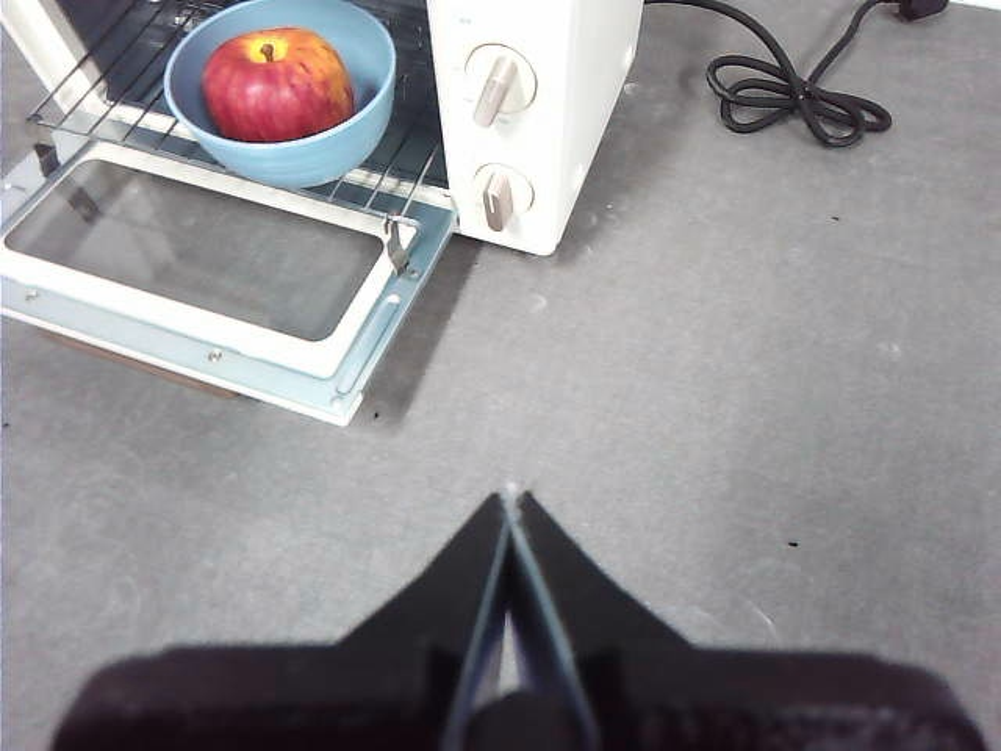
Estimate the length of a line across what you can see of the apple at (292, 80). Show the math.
Physical span ≈ 7.3 cm
Endpoints: (206, 102), (345, 67)
Span in pixels = sqrt((345 - 206)^2 + (102 - 67)^2) = 143 px
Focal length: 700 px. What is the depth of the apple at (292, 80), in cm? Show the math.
Distance = focal length * physical span / span in pixels = 700 * 7.3 / 143 = 35.7 cm
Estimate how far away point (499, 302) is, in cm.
47.4
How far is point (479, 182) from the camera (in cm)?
41.7
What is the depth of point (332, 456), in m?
0.418
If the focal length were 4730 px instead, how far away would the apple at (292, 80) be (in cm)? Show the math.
Distance = focal length * physical span / span in pixels = 4730 * 7.3 / 143 = 241.5 cm
